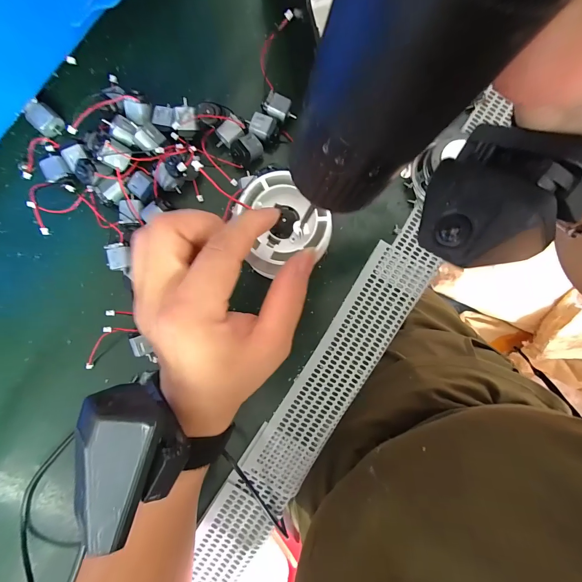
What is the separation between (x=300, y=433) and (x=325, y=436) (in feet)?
0.068

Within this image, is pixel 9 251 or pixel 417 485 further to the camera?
pixel 9 251

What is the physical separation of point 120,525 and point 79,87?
31.2 cm

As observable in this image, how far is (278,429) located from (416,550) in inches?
5.08

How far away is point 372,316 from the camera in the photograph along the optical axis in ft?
0.861

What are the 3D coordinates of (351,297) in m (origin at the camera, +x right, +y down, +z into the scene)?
(0.053, 0.005, 0.262)

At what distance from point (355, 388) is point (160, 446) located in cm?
16.6

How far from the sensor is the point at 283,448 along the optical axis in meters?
0.258

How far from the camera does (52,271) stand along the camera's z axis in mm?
255

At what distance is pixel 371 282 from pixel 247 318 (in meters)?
0.147

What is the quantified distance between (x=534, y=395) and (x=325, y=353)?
24.9 cm

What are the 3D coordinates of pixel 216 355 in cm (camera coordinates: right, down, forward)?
(-3.4, 2.9, 13.9)

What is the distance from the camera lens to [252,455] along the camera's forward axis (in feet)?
0.843

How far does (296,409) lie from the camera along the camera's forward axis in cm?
26.0

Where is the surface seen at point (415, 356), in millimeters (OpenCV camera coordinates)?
(137, 71, 334)

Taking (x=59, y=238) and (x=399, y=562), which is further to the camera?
(x=59, y=238)

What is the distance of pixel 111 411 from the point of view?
127 mm

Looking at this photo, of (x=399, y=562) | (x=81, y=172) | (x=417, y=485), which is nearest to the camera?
(x=399, y=562)

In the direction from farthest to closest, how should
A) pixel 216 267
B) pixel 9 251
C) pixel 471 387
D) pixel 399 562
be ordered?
pixel 471 387
pixel 9 251
pixel 399 562
pixel 216 267

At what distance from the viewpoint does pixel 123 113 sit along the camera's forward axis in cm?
23.9

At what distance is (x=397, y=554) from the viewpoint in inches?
6.17

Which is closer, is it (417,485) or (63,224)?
(417,485)

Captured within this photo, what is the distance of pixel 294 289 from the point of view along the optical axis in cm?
15.2
